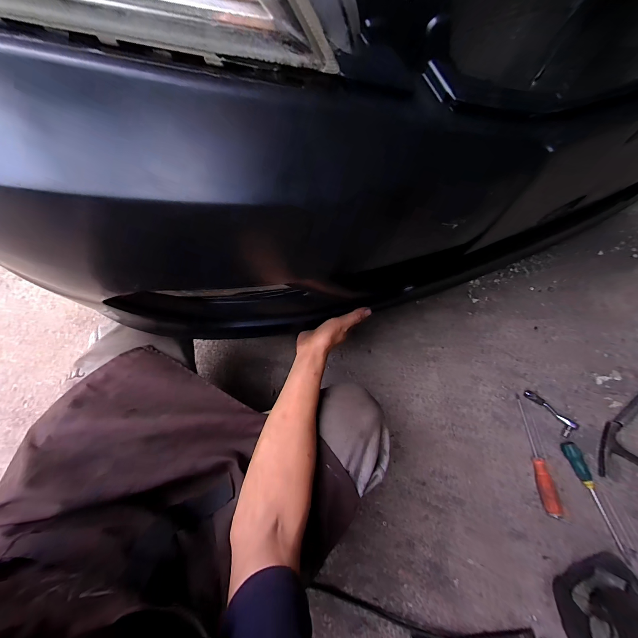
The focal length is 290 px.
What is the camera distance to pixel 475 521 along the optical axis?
62.9 centimetres

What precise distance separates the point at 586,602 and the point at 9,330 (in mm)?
1540

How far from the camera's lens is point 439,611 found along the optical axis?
569 millimetres

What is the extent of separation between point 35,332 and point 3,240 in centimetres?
70.9

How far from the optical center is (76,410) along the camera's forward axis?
40.7 cm

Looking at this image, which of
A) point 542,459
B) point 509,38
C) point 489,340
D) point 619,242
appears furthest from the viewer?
point 619,242

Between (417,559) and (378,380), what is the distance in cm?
38.5

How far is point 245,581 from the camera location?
0.894 ft

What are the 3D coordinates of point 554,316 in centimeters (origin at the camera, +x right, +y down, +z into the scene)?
(65.2, -0.8, 80.2)

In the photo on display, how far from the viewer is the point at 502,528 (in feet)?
2.037

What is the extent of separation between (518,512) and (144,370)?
810mm

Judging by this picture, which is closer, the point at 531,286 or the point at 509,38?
the point at 509,38

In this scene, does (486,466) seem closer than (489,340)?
Yes

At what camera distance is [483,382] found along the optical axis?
2.489ft

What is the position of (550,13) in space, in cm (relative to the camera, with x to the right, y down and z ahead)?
(26.2, -34.5, 32.7)

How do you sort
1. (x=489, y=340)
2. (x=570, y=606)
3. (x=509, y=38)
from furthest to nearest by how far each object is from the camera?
(x=489, y=340) > (x=570, y=606) > (x=509, y=38)

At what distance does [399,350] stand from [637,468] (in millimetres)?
571

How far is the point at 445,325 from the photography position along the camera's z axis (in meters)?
0.824

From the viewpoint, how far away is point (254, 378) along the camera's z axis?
0.780 metres

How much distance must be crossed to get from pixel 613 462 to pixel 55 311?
153.0cm

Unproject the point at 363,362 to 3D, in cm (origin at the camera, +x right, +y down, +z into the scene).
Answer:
(12.1, 12.0, 78.9)

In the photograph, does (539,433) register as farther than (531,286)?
No

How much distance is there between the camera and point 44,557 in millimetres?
304
